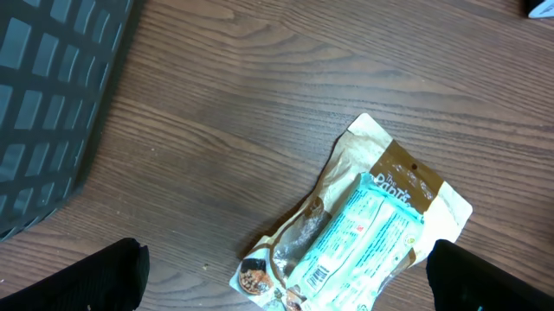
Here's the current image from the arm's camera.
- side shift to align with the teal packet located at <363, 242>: Right by 8cm.
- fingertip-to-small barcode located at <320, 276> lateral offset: Right by 4cm.
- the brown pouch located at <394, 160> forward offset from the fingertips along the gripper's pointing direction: 18cm.
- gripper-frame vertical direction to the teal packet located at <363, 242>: Down.
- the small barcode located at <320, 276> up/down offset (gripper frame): Down by 14cm.
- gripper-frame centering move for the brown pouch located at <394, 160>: Right by 12cm, down by 6cm.
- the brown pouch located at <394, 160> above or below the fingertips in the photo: Above.
